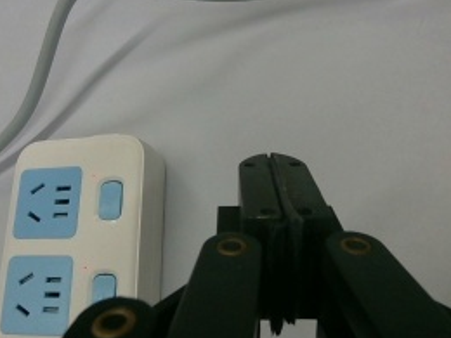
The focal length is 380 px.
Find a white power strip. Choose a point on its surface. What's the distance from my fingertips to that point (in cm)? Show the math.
Where the fingertips would meet: pixel (271, 184), depth ≈ 11.4 cm
White power strip: pixel (75, 238), depth ≈ 17.3 cm
Ahead = object depth − fingertip depth = 17.3 − 11.4 = 5.9 cm
Right of the fingertips ≈ -8.5 cm
Down from the fingertips ≈ 2.9 cm
Distance = √(ahead² + right² + down²) = √(5.9² + (-8.5)² + 2.9²) = 10.7 cm
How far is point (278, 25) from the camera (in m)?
0.215
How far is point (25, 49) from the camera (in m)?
0.249
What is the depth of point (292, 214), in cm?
8.1
